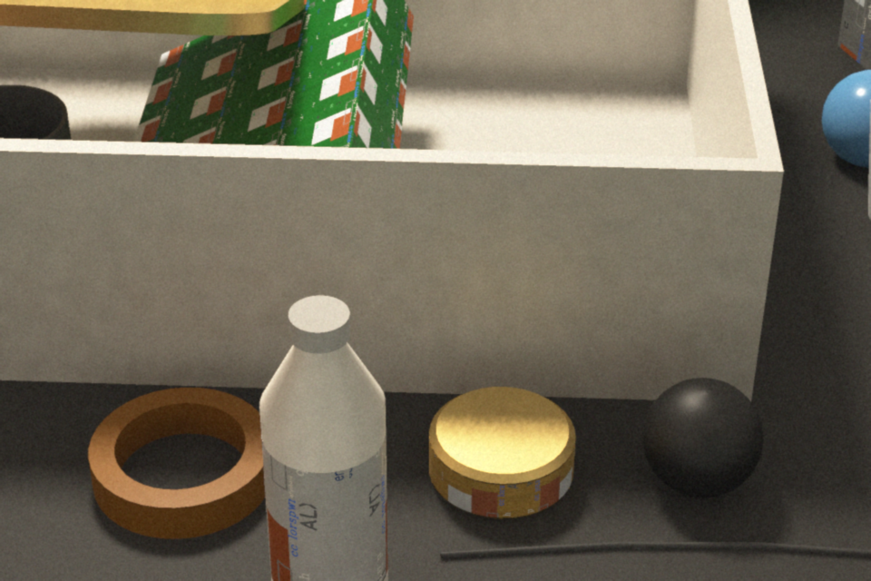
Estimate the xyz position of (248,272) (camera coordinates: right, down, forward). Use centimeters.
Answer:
(-11.2, -1.1, 108.5)

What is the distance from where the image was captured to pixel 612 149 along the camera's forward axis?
1361mm

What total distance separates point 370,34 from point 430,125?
0.553 ft

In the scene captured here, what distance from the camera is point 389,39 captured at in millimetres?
1268

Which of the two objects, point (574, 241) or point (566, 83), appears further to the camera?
point (566, 83)

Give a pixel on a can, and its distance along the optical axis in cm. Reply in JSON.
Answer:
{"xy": [502, 452], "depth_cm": 103.8}

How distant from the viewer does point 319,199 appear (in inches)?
41.42

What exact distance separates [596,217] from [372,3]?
0.968 feet

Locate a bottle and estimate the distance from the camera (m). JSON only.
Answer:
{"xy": [324, 454], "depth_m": 0.902}

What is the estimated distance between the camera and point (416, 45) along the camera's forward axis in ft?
4.68

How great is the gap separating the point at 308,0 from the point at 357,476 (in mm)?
507

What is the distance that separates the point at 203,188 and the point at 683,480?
0.32 metres

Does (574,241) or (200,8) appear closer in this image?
(574,241)

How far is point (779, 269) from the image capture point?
1243 millimetres

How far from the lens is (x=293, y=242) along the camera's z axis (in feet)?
3.51

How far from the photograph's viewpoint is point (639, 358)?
1.11 m

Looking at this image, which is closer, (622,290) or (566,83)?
(622,290)

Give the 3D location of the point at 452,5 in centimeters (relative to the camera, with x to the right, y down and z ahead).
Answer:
(1.3, -22.0, 140.6)

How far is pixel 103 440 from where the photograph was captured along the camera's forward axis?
106.1cm
